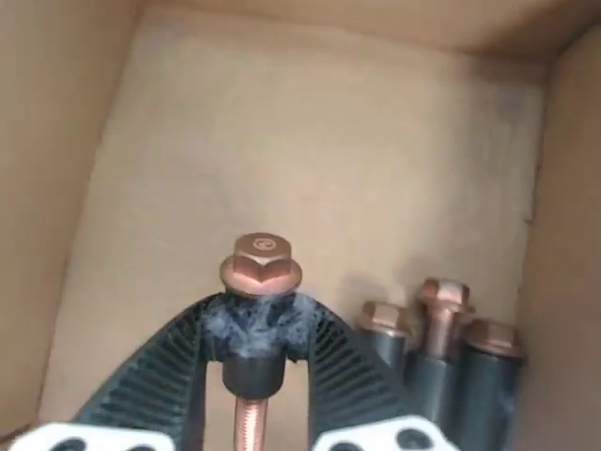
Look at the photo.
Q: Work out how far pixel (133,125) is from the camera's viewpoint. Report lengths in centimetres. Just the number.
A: 18.7
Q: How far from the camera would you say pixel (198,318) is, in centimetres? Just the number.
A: 11.2
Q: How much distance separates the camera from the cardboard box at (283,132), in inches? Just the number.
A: 7.1
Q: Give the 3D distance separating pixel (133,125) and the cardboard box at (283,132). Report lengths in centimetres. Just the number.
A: 6.6
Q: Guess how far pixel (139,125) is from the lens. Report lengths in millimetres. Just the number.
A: 187
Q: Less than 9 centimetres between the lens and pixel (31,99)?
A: no
